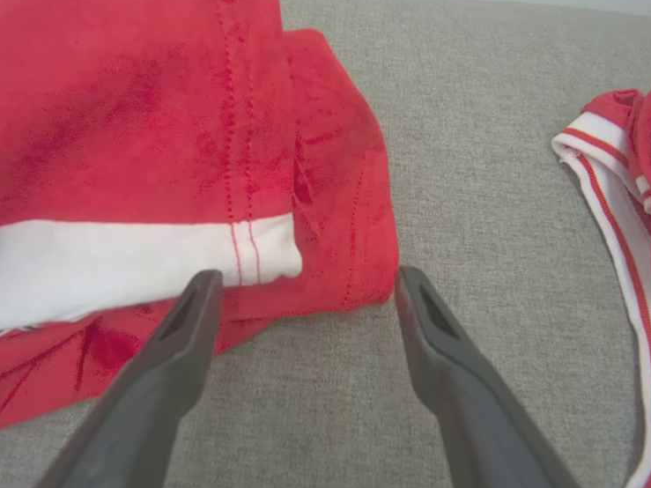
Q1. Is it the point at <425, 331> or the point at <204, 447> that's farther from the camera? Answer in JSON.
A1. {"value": "point at <204, 447>"}

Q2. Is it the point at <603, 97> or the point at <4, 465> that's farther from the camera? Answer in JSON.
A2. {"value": "point at <603, 97>"}

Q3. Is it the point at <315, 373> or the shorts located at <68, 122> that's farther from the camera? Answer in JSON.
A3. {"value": "point at <315, 373>"}

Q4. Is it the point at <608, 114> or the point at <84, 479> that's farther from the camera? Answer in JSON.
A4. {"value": "point at <608, 114>"}

